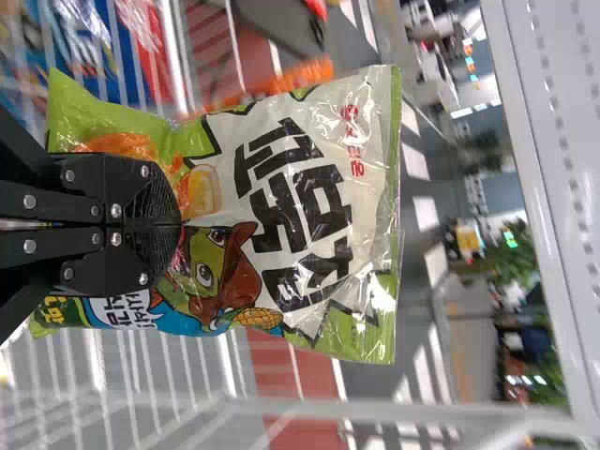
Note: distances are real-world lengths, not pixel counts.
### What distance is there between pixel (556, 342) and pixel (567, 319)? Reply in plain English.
Pixel (556, 342) and pixel (567, 319) sit about 0.020 m from each other.

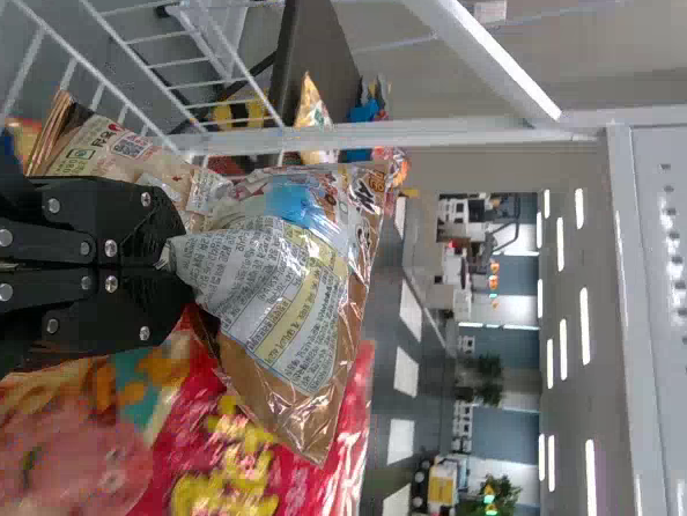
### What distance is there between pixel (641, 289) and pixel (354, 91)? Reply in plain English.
Pixel (641, 289) and pixel (354, 91) sit about 1.350 m from each other.

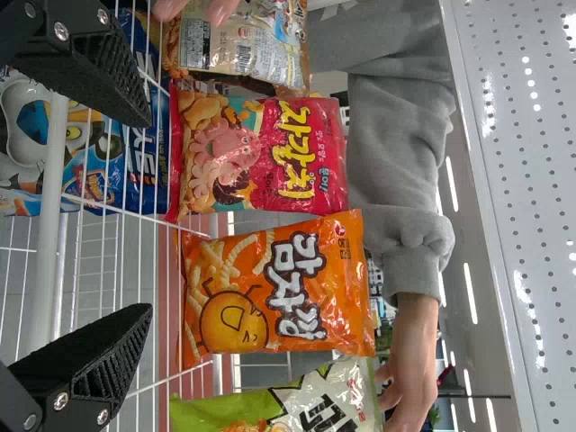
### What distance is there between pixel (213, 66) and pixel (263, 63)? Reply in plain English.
Pixel (213, 66) and pixel (263, 63) sit about 0.064 m from each other.

